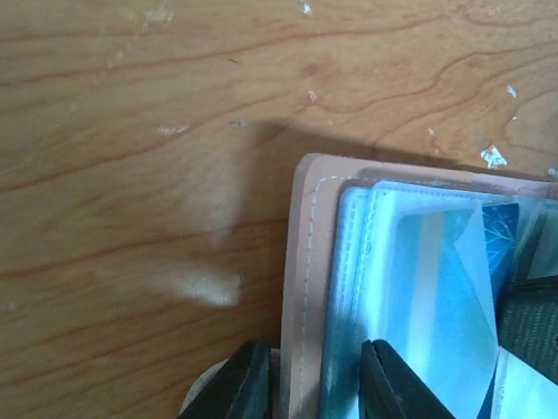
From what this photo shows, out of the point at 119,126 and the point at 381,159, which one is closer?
the point at 119,126

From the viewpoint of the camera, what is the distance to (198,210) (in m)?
0.09

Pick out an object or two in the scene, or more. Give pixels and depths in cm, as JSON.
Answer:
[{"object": "sleeve", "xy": [500, 231], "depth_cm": 11.8}]

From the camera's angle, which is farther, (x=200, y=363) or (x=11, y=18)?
(x=200, y=363)

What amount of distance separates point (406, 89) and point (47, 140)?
0.08 m

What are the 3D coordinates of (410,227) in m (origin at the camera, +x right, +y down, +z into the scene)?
(0.029, 0.004, 0.095)

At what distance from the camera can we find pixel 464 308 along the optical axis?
110mm

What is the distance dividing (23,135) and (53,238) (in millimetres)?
17

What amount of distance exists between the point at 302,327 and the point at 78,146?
0.05 meters

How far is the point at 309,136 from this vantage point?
9.4 cm

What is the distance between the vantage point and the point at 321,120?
9.4cm

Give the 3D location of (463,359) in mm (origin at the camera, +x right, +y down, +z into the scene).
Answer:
(50, 40, 114)

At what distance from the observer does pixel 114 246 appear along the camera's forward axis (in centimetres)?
8.0

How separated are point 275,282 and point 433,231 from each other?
3.8 cm

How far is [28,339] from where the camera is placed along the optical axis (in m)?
0.08

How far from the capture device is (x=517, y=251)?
0.412ft

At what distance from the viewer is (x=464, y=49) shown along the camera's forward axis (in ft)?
0.36

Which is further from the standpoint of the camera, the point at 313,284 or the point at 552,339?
the point at 552,339
